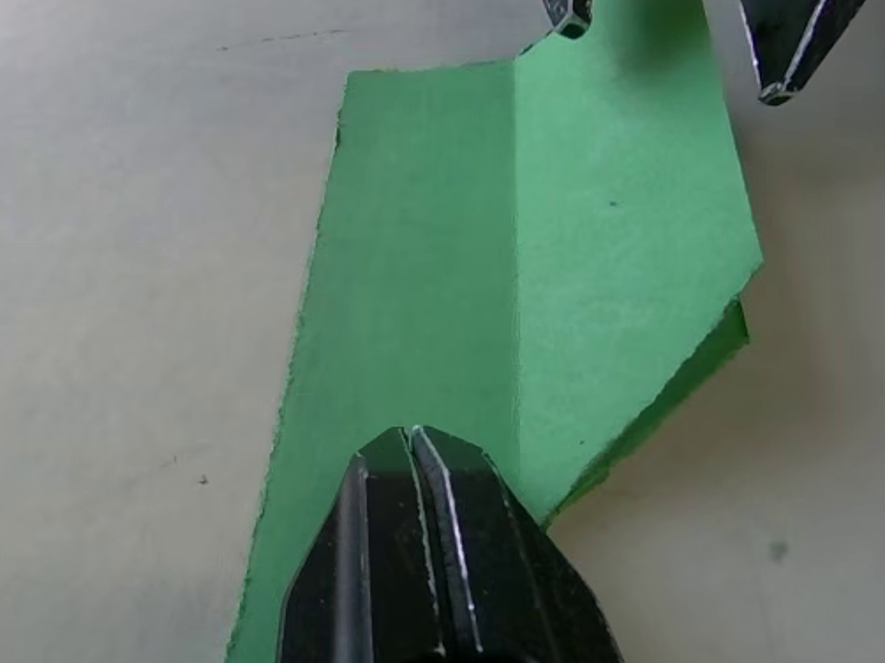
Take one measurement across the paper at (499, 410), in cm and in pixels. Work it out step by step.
Physical size: about 5.6 cm
Edge pixels: (291, 365), (641, 441)
Size in the image = sqrt((641 - 291)^2 + (441 - 365)^2) = 358 px
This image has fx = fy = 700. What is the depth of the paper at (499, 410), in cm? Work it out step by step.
Depth = focal length * physical size / size in the image = 700 * 5.6 / 358 = 10.9 cm
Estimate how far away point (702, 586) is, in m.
0.092
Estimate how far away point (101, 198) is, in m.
0.148
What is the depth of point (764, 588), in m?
0.091
